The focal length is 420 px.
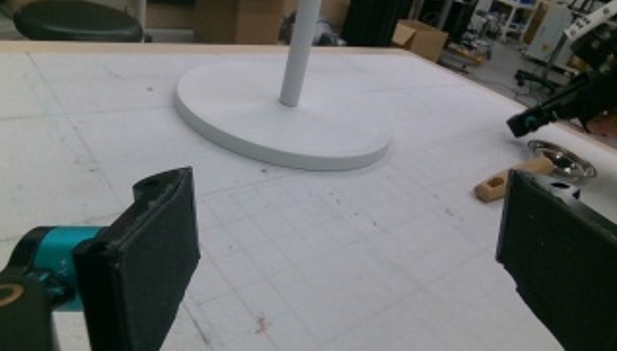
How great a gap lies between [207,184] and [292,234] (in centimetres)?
7.0

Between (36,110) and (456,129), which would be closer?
(36,110)

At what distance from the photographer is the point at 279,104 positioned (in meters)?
0.402

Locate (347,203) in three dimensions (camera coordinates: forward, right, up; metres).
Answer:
(0.306, 0.028, -0.020)

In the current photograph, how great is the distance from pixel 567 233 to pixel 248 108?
0.324 m

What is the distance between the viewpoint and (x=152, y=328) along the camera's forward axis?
7.4 centimetres

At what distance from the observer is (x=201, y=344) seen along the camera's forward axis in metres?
0.185

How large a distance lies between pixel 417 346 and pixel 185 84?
29.4 centimetres

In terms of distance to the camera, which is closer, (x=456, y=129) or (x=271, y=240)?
(x=271, y=240)

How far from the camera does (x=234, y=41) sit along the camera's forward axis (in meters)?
2.250

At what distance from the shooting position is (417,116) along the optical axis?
1.636 ft

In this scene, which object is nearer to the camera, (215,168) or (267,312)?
(267,312)

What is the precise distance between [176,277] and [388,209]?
243 mm

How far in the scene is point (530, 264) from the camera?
0.287 feet

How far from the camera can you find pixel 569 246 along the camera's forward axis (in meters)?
0.076

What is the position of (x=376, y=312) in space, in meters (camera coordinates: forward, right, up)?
(0.224, 0.036, -0.073)

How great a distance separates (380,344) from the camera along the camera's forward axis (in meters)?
0.208
